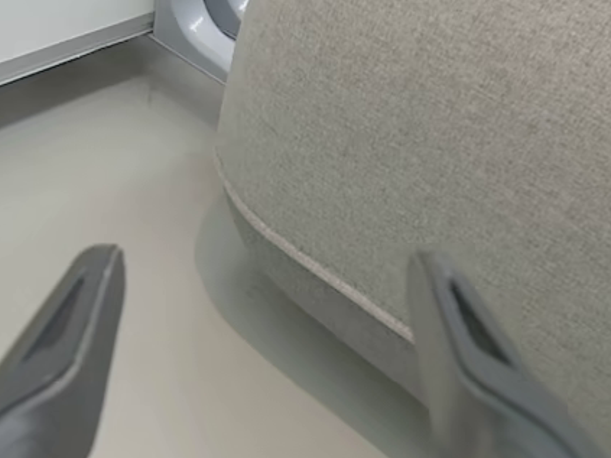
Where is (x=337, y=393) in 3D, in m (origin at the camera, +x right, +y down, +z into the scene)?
(0.022, 0.113, 0.483)

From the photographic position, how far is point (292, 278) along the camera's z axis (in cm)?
43.0

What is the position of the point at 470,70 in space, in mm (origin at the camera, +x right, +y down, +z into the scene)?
(70, -67, 302)

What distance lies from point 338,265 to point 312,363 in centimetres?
13.1

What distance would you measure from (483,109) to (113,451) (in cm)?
28.9

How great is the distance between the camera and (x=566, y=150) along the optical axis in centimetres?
29.0

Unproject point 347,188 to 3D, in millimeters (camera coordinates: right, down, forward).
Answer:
(22, -21, 363)

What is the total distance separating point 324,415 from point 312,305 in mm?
85

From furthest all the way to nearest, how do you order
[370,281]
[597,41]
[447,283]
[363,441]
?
1. [363,441]
2. [370,281]
3. [597,41]
4. [447,283]

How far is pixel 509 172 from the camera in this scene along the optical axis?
0.31 metres

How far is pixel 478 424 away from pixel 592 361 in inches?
10.45

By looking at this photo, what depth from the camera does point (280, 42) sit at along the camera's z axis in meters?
0.36

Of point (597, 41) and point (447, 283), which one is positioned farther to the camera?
point (597, 41)

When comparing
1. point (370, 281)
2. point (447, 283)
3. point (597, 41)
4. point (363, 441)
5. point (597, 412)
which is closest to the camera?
point (447, 283)

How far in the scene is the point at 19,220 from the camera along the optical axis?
0.53 m

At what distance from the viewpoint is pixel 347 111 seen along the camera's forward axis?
34.4 centimetres

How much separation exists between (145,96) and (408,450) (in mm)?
416

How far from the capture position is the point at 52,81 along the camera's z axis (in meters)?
0.66

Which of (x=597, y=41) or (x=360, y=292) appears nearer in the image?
(x=597, y=41)

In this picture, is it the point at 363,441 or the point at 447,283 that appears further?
the point at 363,441

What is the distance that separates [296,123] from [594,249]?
15.5 cm

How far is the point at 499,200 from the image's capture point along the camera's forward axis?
1.034 ft

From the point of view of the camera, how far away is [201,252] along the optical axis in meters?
0.55
